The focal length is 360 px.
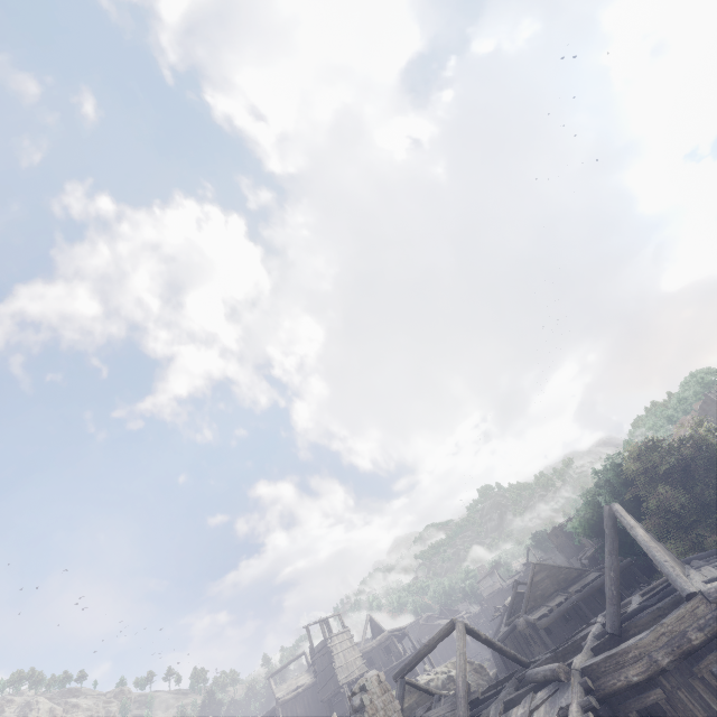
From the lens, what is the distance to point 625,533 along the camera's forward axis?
143 ft

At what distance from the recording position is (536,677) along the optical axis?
520 inches

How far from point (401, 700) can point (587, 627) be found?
1001 centimetres

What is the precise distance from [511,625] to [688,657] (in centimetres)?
3462

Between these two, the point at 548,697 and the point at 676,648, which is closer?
the point at 676,648

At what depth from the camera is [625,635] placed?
1273 cm

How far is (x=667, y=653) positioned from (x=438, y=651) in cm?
7820

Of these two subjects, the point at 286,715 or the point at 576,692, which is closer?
the point at 576,692

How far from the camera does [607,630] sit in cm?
1294

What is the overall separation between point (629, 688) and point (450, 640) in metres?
75.8

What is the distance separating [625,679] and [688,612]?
273 centimetres

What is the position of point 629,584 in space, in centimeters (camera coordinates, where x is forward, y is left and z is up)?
(5078, -3832, -3198)

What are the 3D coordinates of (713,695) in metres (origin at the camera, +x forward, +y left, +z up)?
(9.60, -9.50, -9.02)

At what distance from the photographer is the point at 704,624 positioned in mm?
10039

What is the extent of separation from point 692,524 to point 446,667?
88.4 ft

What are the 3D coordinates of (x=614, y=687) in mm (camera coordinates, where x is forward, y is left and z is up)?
(10742, -7671, -9853)

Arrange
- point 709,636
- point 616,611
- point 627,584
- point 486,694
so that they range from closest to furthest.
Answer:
point 709,636
point 616,611
point 486,694
point 627,584

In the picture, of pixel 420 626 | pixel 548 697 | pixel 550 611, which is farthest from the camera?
pixel 420 626

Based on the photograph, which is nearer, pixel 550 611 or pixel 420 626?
pixel 550 611

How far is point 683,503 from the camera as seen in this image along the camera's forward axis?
2292 centimetres

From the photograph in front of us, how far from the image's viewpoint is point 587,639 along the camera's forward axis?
14719 mm

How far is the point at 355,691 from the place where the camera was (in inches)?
485

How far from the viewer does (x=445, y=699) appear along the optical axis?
1510 centimetres
